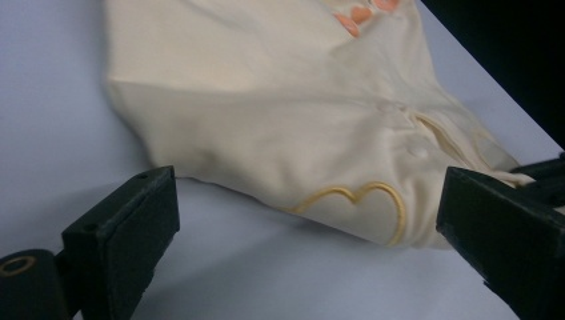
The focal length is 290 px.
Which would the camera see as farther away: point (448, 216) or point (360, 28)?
point (360, 28)
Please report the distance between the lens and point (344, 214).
~12.3 centimeters
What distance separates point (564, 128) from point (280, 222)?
~56.3 centimeters
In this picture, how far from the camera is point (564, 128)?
~46.3 centimeters
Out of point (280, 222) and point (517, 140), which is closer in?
point (280, 222)
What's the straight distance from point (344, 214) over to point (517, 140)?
~36.9 centimeters
